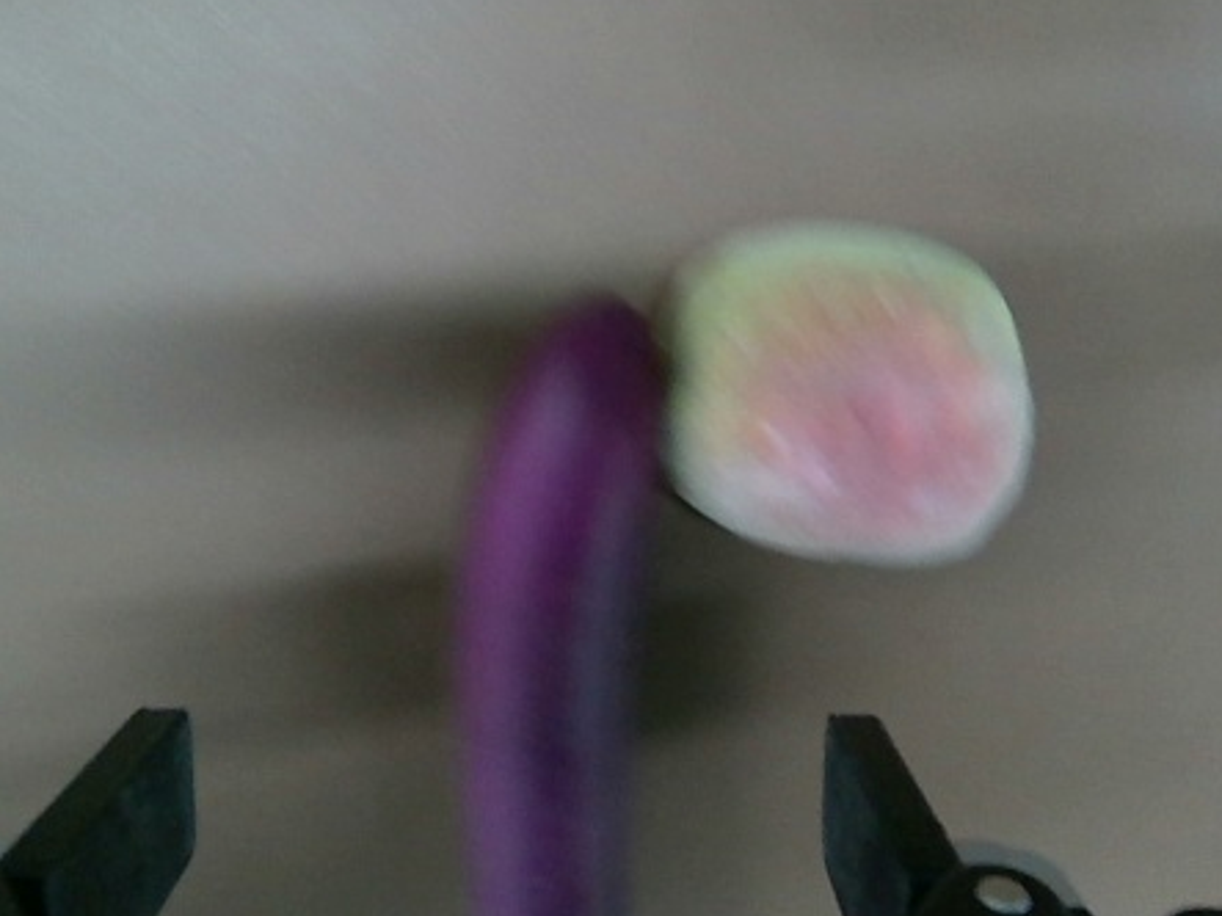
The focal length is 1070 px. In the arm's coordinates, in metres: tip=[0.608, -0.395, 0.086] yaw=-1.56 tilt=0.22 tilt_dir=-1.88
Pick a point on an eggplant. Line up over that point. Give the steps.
Eggplant: at (550, 624)
Where the gripper would land: (466, 579)
Offset right in the image ≈ 0.016 m
Offset up in the image ≈ -0.006 m
Image right, in the arm's axes = (cos(yaw), sin(yaw)) = (cos(-1.56), sin(-1.56)) = (0.011, -1.000)
Image up, in the arm's axes = (-sin(yaw), cos(yaw)) = (1.000, 0.011)
Move = offset right * image right + offset up * image up = 0.016 * (0.011, -1.000) + (-0.006) * (1.000, 0.011) = (-0.006, -0.016) m
Target = tip + move = (0.608, -0.395) + (-0.006, -0.016) = (0.602, -0.411) m
Distance to move = sqrt((-0.006)^2 + (-0.016)^2) = 0.017 m
Lined up before the move (within 0.02 m)? 0.017 < 0.02, so yes
